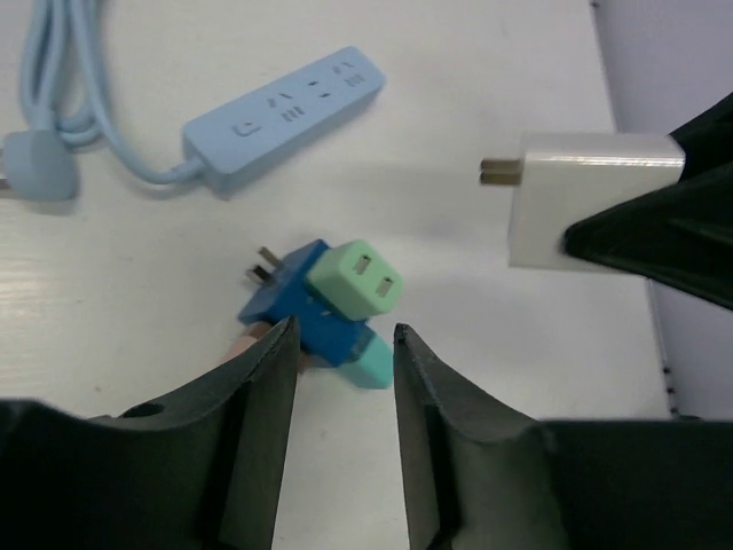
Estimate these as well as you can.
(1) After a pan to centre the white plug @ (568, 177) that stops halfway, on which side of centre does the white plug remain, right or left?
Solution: right
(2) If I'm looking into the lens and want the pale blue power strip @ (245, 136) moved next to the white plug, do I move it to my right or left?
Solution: left
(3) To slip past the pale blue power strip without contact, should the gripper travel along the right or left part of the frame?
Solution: right
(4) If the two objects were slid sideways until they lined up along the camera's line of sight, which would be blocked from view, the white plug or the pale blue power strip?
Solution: the pale blue power strip
